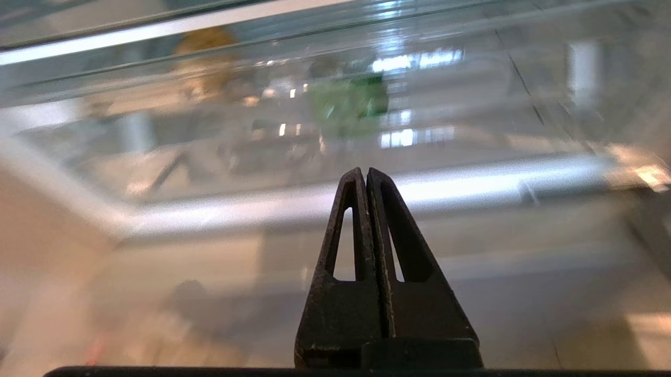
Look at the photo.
please estimate depth for point [42, 23]
[A] 0.22 m
[B] 0.05 m
[C] 0.10 m
[D] 0.47 m
-> A
In three-dimensional space, how far apart are point [536, 264] and point [42, 23]?
[A] 0.42 m
[B] 0.09 m
[C] 0.19 m
-> A
Range to point [272, 206]?
[A] 3.26 m
[B] 0.73 m
[C] 0.34 m
[D] 1.54 m
-> C
